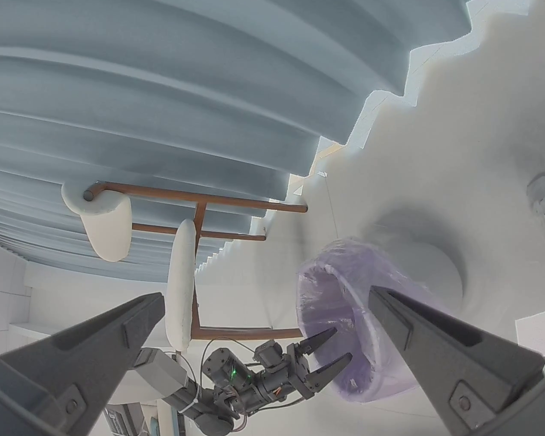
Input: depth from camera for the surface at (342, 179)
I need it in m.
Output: 0.685 metres from the camera.
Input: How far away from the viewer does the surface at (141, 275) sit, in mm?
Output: That's 2793 millimetres.
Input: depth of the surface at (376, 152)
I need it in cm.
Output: 57.1 centimetres from the camera.
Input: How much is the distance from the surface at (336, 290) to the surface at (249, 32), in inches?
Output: It's about 21.5 inches.
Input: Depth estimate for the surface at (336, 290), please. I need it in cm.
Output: Close to 39.6 centimetres.
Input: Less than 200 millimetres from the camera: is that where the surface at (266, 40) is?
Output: No.
